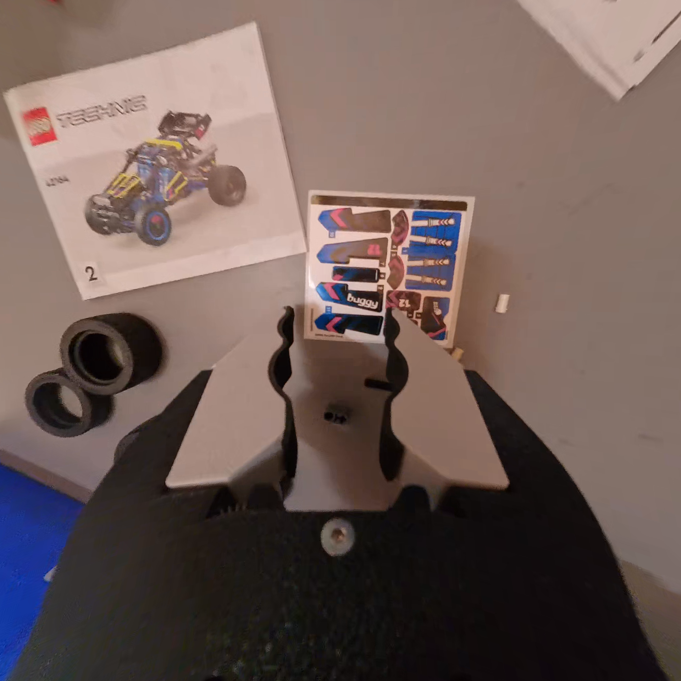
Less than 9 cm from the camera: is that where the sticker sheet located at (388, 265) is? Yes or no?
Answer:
No.
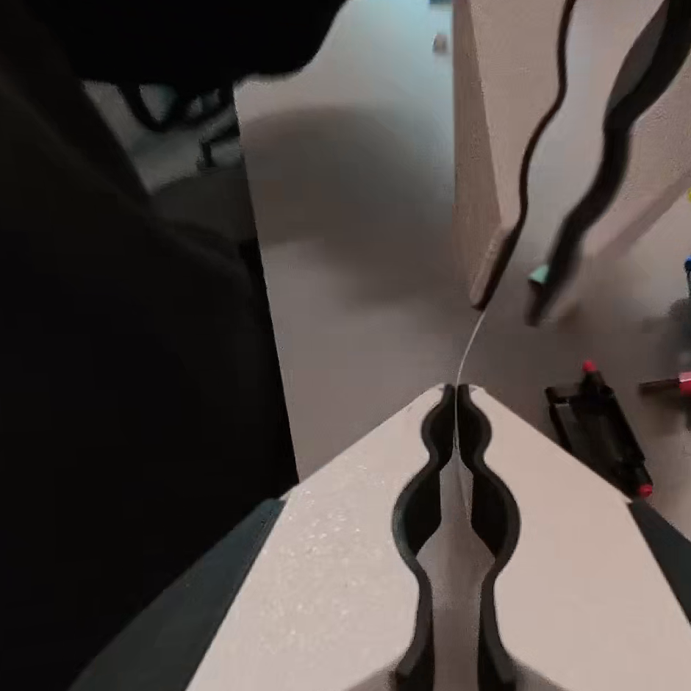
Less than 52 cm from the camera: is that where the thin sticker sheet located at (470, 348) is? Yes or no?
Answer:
Yes.
